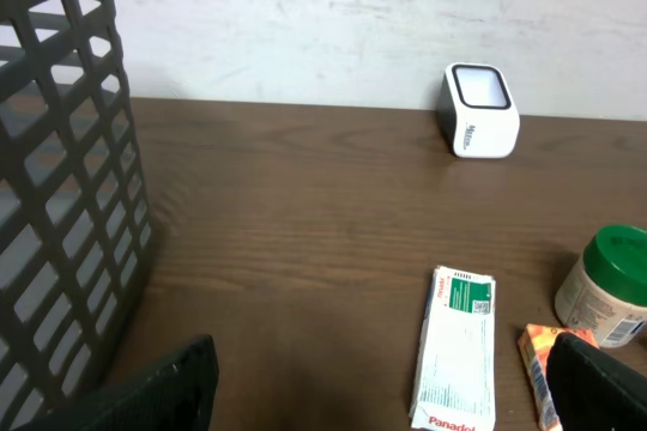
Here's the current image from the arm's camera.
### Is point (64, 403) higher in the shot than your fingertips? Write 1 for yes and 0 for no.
0.

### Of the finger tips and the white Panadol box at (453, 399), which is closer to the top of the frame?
The finger tips are closer to the top edge than the white Panadol box at (453, 399).

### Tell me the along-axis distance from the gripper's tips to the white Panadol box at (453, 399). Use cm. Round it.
10 centimetres or so.

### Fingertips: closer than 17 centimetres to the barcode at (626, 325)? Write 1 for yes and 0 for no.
0

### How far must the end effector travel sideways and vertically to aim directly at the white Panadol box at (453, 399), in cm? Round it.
The offset is 5 centimetres to the right and 15 centimetres down.

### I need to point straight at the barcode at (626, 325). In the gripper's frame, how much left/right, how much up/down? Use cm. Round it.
The sideways and vertical offset from the gripper's axis to the barcode at (626, 325) is 18 centimetres to the right and 13 centimetres down.

